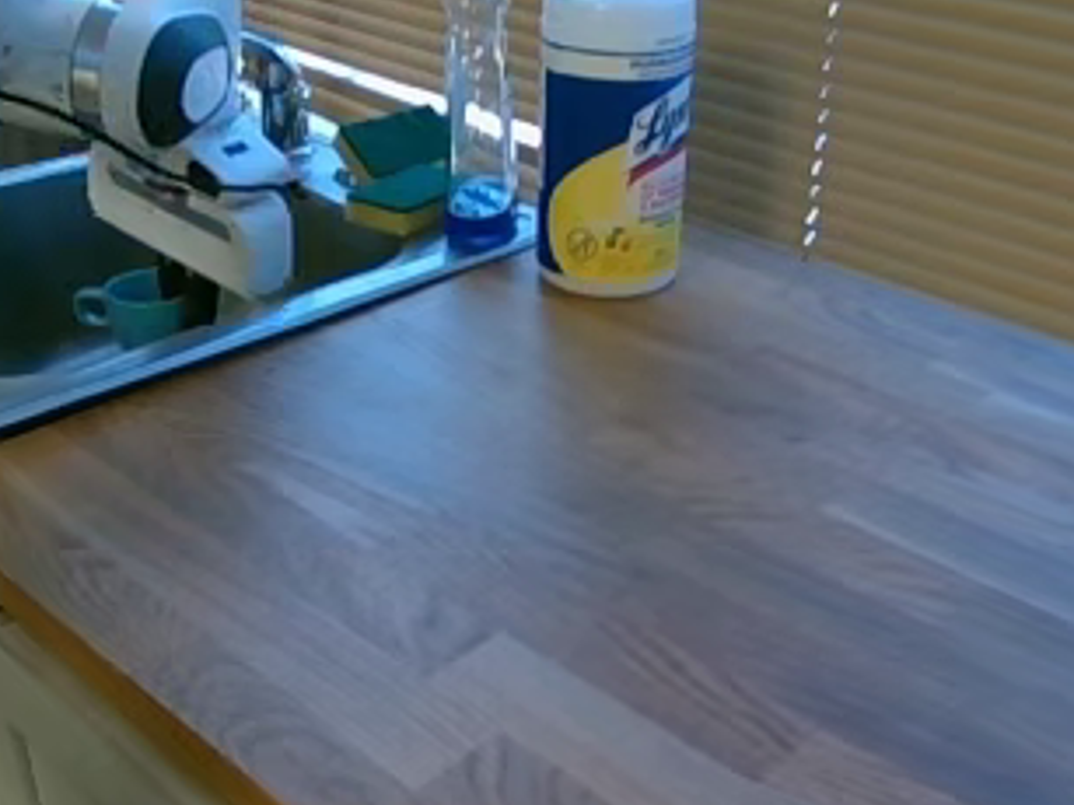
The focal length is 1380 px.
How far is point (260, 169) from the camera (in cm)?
98.9
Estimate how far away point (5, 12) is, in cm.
65.2
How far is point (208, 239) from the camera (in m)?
1.03
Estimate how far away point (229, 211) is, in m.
0.99
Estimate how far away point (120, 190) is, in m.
1.08
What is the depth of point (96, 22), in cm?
86.5
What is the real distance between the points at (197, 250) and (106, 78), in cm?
19.8
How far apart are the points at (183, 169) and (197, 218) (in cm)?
5.4
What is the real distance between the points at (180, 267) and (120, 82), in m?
0.24
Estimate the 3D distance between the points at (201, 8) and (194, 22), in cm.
2.6
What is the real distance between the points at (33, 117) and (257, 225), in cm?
16.9
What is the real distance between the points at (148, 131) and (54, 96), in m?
0.06
